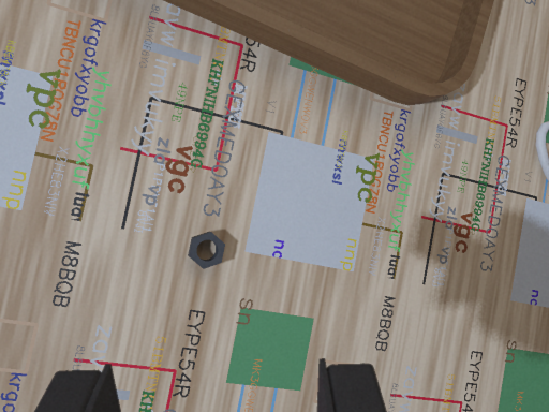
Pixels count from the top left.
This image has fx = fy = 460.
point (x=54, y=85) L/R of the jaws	left
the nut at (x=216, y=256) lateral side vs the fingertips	left
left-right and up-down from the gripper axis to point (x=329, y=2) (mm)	52 right / 67 up
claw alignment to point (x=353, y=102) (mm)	68 right / 7 up
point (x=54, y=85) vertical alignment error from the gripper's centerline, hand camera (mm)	26 up
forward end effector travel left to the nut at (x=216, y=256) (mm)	168
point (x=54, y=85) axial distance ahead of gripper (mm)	200
